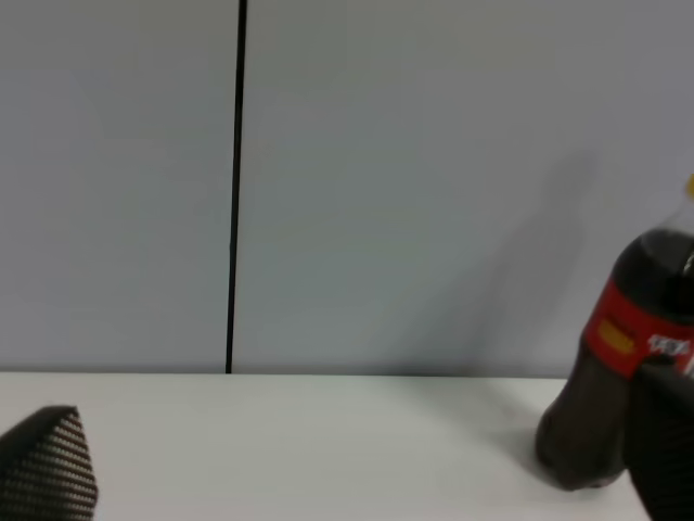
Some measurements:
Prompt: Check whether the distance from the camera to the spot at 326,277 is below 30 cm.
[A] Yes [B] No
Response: B

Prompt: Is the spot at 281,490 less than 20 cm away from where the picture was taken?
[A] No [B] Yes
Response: A

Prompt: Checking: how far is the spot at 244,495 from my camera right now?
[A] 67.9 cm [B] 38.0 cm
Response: B

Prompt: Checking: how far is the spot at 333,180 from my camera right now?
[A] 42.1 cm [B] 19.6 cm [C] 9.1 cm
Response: A

